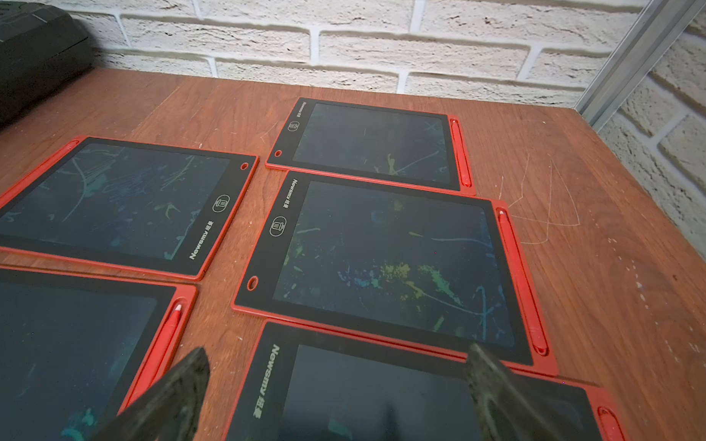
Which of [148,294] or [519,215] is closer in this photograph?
[148,294]

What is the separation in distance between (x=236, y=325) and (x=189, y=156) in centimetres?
18.6

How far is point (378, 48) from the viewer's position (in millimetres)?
361

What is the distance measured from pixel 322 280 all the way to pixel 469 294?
4.32 inches

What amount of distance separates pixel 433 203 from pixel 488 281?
79 millimetres

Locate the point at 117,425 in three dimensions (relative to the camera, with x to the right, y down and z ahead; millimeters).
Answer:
(-56, 46, 59)

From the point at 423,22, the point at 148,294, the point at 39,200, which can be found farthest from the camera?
the point at 423,22

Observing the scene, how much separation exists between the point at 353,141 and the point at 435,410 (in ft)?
0.793

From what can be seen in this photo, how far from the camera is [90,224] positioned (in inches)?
8.11

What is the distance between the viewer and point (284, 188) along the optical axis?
24.4 centimetres

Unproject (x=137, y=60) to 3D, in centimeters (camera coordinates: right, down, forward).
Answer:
(-34.3, -23.8, 38.9)

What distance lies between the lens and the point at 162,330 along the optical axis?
16.3 cm

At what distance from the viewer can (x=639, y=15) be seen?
31.8cm

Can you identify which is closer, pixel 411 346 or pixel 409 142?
pixel 411 346

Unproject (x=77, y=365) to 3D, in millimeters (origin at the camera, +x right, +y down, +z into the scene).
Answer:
(-167, 82, 149)

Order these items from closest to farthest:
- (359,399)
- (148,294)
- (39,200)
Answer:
(359,399), (148,294), (39,200)

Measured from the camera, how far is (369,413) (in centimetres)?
14.7

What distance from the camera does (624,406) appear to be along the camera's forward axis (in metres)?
0.164

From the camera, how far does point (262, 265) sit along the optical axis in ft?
0.640

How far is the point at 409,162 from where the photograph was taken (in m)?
0.280

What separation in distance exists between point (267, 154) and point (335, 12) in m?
0.208

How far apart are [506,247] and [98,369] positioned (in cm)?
30.1

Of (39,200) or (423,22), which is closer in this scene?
(39,200)
